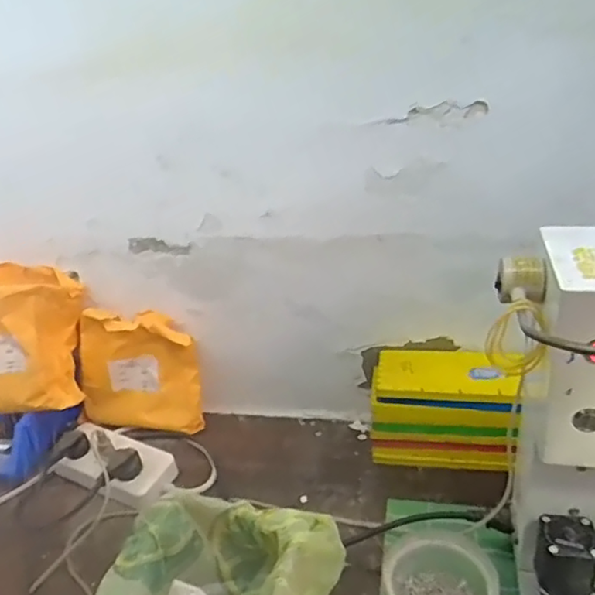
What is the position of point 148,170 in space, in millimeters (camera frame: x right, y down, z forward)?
(-179, -152, 707)

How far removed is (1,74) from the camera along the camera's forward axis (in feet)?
2.278

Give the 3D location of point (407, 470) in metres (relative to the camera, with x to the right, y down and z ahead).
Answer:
(0.130, 0.206, 0.726)

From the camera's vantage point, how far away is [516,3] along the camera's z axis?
62.3cm

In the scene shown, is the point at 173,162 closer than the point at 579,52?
No

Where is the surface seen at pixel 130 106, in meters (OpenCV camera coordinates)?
(-0.193, -0.220, 0.677)

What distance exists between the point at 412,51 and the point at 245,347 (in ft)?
1.378

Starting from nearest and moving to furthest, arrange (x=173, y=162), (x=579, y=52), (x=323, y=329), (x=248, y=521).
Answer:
1. (x=248, y=521)
2. (x=579, y=52)
3. (x=173, y=162)
4. (x=323, y=329)

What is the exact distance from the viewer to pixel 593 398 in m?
0.432

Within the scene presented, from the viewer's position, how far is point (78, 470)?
28.53 inches

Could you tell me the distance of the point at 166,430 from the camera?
0.810m

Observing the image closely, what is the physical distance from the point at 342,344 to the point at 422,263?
154mm

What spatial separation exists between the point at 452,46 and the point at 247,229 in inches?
11.49

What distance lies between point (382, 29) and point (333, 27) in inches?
1.93

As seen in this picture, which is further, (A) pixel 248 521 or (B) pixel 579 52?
(B) pixel 579 52

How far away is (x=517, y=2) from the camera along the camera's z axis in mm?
623

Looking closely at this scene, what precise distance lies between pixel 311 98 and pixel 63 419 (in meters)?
0.557

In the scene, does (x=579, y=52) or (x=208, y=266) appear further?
(x=208, y=266)

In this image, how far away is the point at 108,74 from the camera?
2.190 ft

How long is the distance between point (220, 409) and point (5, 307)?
0.309 metres

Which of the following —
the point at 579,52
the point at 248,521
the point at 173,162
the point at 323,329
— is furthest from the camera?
the point at 323,329

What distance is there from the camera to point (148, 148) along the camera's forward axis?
0.696 m

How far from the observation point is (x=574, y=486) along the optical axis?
539mm
